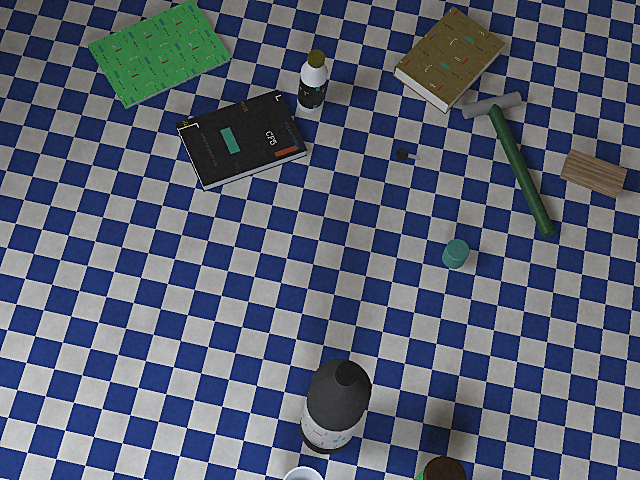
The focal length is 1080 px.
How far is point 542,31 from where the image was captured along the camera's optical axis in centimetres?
211.5

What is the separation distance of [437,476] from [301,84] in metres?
0.732

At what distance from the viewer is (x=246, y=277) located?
1855 mm

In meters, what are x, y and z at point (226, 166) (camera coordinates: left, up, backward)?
(0.165, 0.130, -1.914)

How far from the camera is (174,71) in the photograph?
6.542 feet

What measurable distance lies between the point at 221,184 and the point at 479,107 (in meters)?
0.498

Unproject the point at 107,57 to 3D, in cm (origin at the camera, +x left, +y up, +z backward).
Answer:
(39.1, 33.6, -199.4)

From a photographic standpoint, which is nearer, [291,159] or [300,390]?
[300,390]

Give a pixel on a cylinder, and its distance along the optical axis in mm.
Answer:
(455,253), 1862 mm

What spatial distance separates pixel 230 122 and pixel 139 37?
0.250m

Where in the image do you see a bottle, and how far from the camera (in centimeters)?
(312, 82), 190.1 centimeters

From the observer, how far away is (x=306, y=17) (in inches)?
81.93

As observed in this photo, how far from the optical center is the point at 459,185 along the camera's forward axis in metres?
1.962

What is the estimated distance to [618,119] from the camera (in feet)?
6.720

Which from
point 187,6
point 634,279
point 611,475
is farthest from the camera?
point 187,6

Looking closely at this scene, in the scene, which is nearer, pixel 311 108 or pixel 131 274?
pixel 131 274

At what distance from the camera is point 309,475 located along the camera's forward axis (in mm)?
1660

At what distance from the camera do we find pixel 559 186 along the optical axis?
197.9cm

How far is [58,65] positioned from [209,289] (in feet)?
1.713
